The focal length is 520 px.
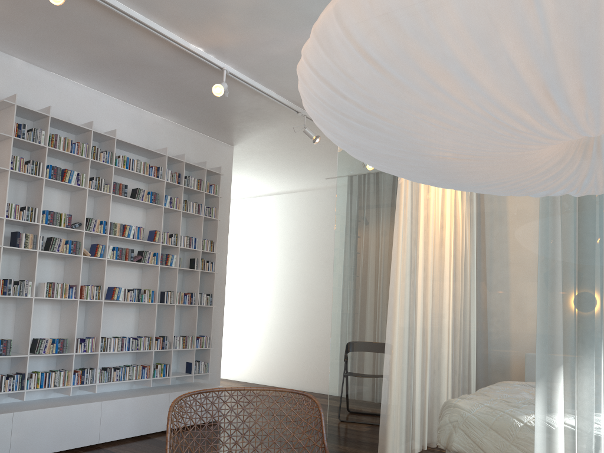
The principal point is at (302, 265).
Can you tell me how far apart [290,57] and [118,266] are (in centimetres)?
223

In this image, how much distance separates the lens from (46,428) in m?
3.53

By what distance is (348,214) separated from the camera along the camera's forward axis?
3.02 meters

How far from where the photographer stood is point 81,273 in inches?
163

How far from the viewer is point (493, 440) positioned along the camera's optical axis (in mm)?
2430

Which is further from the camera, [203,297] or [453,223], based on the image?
[203,297]

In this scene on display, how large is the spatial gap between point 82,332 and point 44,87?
1897mm

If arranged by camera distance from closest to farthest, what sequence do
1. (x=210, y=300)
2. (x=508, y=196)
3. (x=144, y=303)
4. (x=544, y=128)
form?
(x=544, y=128), (x=508, y=196), (x=144, y=303), (x=210, y=300)

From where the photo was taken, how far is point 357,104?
1.14 metres

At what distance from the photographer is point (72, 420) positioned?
369cm

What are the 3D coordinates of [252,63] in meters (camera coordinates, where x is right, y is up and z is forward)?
(-0.35, 1.43, 3.68)

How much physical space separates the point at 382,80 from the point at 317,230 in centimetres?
615

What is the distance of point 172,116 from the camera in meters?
4.78

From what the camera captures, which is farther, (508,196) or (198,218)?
(198,218)

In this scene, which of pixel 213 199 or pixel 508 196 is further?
pixel 213 199

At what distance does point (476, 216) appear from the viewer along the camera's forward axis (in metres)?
2.58

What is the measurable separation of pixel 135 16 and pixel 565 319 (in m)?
2.87

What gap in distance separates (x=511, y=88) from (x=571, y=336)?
1.69m

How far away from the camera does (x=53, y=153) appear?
3857 mm

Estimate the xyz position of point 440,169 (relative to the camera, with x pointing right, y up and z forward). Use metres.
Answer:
(0.37, 0.26, 1.41)

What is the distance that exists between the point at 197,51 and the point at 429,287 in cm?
222

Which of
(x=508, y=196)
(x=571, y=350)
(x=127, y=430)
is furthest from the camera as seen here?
(x=127, y=430)

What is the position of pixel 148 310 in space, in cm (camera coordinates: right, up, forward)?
(-133, -39, 451)
